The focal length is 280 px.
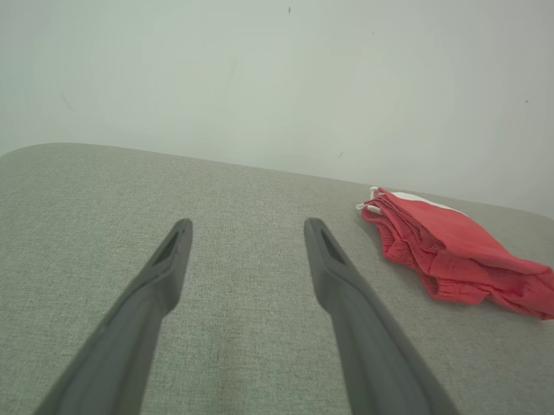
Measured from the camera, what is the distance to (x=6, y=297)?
6.88 inches

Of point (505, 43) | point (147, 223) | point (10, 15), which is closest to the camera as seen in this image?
point (147, 223)

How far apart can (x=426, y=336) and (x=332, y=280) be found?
0.679 ft

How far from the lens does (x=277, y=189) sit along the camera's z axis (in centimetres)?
39.8

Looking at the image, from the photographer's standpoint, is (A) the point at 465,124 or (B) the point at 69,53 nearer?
(B) the point at 69,53

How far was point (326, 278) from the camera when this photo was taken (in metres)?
0.09

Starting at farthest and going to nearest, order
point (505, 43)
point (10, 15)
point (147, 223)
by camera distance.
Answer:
point (505, 43)
point (10, 15)
point (147, 223)

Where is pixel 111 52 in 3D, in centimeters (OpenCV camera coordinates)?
(-30.8, -29.1, 49.5)

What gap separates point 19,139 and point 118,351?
72.7 cm

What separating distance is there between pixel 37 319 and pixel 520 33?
2.895 ft

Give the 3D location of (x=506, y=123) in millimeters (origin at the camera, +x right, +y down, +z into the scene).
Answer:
(523, -193, 684)

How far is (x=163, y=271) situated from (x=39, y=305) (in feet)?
0.57

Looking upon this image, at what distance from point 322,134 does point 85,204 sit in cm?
49.3

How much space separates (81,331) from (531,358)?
365 millimetres

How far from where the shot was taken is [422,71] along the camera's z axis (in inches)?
23.65

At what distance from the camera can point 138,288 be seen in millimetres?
71

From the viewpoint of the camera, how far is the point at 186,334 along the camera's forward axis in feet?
0.61

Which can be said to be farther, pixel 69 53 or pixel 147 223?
pixel 69 53

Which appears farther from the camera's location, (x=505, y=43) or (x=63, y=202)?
(x=505, y=43)

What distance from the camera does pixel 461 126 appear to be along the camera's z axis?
0.67 metres

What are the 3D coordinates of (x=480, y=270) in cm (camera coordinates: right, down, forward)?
(18.1, 5.6, 26.1)

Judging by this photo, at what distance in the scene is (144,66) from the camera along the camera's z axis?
515mm

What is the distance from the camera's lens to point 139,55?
1.655ft
